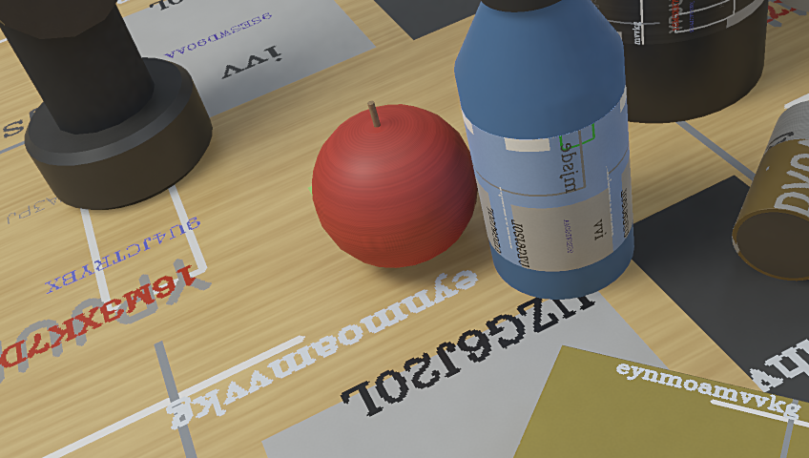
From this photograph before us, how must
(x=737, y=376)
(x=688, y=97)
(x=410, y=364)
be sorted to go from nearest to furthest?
(x=737, y=376) → (x=410, y=364) → (x=688, y=97)

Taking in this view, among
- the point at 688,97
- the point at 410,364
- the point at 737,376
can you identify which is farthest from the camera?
the point at 688,97

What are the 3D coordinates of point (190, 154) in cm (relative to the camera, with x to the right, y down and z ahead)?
(-10.2, -3.6, 42.2)

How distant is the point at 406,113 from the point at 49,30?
0.502ft

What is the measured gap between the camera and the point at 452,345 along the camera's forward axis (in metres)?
0.316

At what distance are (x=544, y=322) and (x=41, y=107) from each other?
0.275 m

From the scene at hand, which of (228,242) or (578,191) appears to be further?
(228,242)

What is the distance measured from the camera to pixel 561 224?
29.5cm

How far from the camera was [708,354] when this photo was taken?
290mm

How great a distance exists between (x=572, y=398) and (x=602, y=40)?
10.7 cm

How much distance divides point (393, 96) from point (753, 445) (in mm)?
264

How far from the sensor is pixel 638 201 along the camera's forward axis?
349mm

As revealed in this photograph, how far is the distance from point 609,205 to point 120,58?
0.231 meters

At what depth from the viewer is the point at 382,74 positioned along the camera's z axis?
45.6cm

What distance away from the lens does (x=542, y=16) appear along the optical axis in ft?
0.843

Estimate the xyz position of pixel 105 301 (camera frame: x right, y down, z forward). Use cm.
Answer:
(-12.6, 3.1, 37.3)

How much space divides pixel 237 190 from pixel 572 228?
177mm

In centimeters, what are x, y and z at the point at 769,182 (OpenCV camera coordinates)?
(12.3, -1.6, 29.8)

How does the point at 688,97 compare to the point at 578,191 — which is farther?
the point at 688,97

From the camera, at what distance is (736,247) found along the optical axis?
0.306 metres

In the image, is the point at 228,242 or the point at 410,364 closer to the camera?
the point at 410,364

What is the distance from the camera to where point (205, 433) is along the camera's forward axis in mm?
311

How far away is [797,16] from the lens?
1.366 feet
